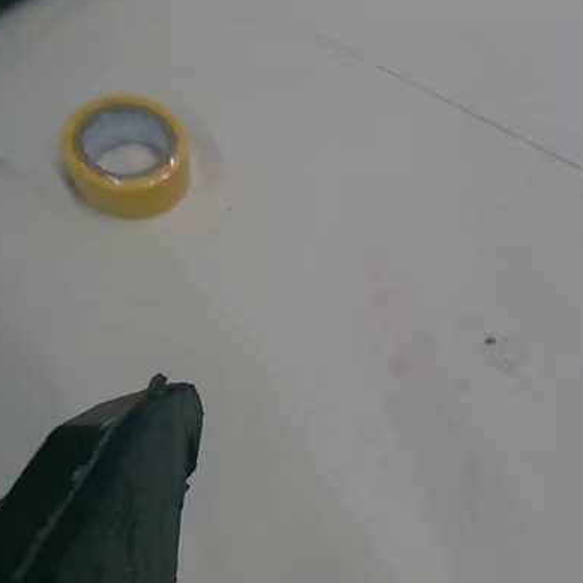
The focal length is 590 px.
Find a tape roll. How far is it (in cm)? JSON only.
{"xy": [108, 123], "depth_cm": 21.6}
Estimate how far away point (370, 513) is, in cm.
18.0
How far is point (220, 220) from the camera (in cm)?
21.4
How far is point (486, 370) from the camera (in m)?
0.21
